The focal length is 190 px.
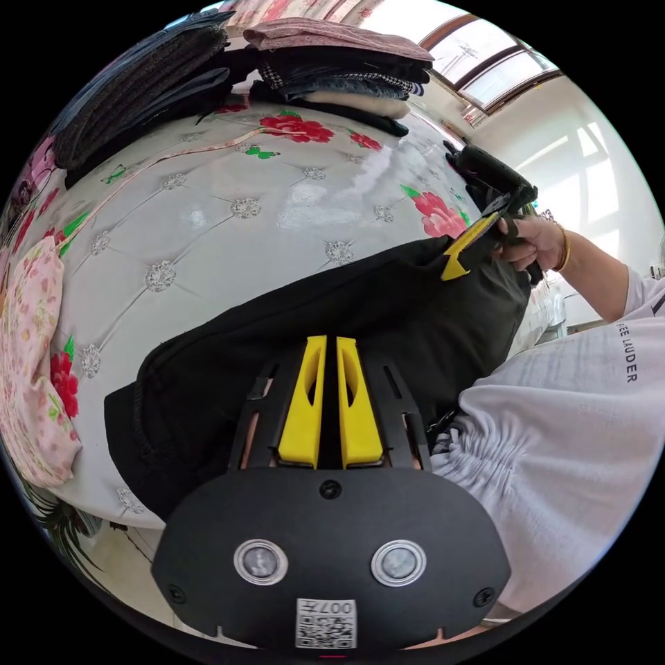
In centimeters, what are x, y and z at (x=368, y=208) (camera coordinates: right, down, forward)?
(5.7, -22.9, 30.0)

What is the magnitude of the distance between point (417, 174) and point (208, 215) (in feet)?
1.794

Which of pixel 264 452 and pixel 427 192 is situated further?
pixel 427 192

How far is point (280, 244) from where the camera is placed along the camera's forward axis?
23.1cm

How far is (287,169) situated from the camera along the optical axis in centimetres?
25.7

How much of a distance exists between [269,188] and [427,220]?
33.3 centimetres

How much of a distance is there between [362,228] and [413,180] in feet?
1.005

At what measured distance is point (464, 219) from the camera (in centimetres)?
45.6

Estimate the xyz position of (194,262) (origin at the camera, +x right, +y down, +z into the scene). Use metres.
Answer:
(-0.167, -0.089, 0.185)

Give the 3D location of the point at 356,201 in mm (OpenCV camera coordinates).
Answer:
(36, -240, 294)

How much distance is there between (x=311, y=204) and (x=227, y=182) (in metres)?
0.138

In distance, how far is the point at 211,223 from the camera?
198mm

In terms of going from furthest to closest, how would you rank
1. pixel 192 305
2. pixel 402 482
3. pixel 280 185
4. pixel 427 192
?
pixel 427 192 → pixel 280 185 → pixel 192 305 → pixel 402 482

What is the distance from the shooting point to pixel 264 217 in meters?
0.228

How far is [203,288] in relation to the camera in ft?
0.611

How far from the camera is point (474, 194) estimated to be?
0.559m

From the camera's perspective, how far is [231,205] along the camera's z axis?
0.212 metres

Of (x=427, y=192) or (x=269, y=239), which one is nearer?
(x=269, y=239)

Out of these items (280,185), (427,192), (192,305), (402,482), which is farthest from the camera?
(427,192)

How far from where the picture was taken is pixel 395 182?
35.5cm

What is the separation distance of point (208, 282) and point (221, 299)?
0.028m

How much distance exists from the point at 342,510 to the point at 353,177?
17.71 inches

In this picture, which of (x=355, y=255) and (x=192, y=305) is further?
(x=355, y=255)
